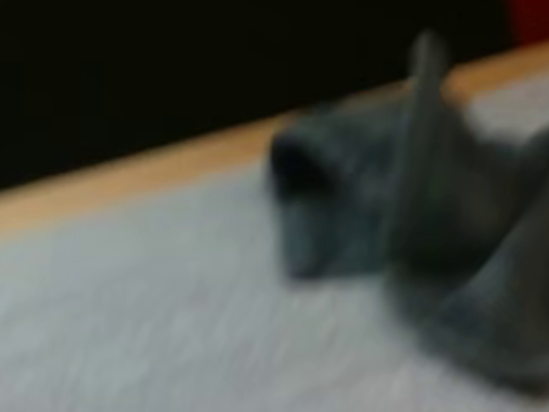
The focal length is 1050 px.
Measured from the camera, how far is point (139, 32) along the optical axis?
3.920 feet

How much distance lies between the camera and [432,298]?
1.896 feet

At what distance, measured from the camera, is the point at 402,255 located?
0.616 metres

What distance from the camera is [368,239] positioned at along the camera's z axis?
2.057 feet

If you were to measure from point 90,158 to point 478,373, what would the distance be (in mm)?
763

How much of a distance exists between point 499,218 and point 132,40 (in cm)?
65.9

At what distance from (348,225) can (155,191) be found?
14.0 centimetres

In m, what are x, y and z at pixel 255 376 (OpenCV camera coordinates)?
(-0.009, 0.087, 0.531)

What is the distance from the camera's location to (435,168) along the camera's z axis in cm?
61.9

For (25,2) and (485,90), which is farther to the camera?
(25,2)

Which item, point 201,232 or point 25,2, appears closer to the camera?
point 201,232

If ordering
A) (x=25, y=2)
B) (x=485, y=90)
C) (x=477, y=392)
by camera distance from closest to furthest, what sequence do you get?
(x=477, y=392) < (x=485, y=90) < (x=25, y=2)

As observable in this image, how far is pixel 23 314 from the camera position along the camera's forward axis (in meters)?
0.581

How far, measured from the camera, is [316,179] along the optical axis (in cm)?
66.8

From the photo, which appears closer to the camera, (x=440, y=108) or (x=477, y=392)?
(x=477, y=392)

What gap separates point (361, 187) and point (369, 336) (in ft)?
0.360

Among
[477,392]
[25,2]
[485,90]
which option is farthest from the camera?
[25,2]

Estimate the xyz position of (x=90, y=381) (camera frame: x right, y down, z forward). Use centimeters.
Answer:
(-9.4, 9.0, 53.1)

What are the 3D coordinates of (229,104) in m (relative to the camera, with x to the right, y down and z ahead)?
(-0.055, -0.123, 1.286)

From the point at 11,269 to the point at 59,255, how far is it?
0.031 m

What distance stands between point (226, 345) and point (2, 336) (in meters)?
0.123

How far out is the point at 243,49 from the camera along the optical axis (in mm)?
1276

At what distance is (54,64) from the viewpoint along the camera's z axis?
1.152 meters
